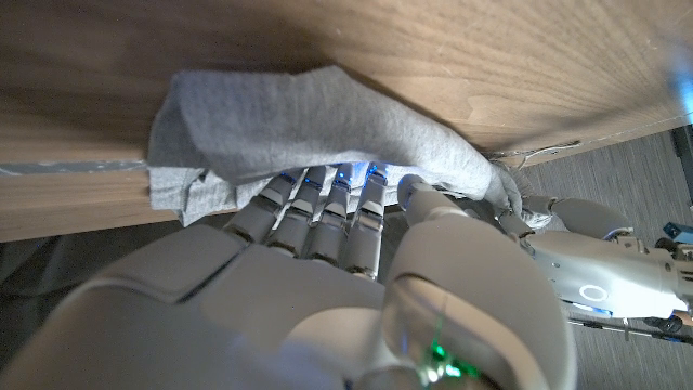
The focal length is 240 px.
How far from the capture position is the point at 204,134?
0.288 ft

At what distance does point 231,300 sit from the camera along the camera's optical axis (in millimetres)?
57

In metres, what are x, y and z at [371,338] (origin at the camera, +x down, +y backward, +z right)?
(0.030, -0.057, 0.007)

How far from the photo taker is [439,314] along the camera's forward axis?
0.167 feet

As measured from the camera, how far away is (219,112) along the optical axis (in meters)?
0.084

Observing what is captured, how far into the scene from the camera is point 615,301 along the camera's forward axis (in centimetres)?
21.3

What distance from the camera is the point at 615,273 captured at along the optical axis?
203 millimetres

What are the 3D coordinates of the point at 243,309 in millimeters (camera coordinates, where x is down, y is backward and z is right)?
(24, -57, -24)

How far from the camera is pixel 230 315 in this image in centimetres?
5.5

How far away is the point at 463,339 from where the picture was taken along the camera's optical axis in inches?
1.95

